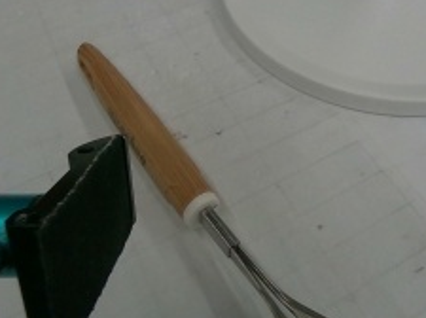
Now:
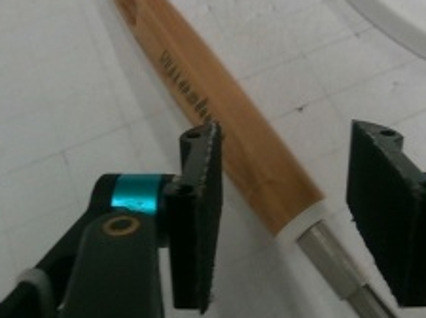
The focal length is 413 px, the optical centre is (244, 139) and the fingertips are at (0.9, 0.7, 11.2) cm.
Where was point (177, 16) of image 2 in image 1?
[118, 78]
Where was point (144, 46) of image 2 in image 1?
[100, 99]
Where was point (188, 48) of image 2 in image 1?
[120, 100]
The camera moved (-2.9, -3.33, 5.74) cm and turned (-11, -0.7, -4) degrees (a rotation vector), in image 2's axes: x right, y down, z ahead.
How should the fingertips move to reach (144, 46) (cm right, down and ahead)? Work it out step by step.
In image 1: (100, 99)
Lens distortion: small
With the camera's turn undone = (100, 99) rotated by (11, 0.7, 4) degrees = (106, 6)
Shift in y = 6 - 46 = -40 px
Pixels from centre = 6 - 139 = -133 px
Depth = (focal length × move down - pixels from centre × move ahead) / shift = (413 × (-3.33) - (-133) × 5.74) / (-40) = (-1375.29 - (-763.42)) / (-40) = -611.87 / (-40) = 15.3 cm
Right of the camera = (x - centre x) × depth / focal length = (144 - 244) × 15.3 / 413 = -3.7 cm
Down from the camera = (y - centre y) × depth / focal length = (46 - 139) × 15.3 / 413 = -3.4 cm
Offset = (right, down, depth) - fingertips = (-3.7, -3.4, 15.3) - (0.9, 0.7, 11.2) = (-4.6, -4.1, 4.1) cm
Would the fingertips close on that exact spot? no
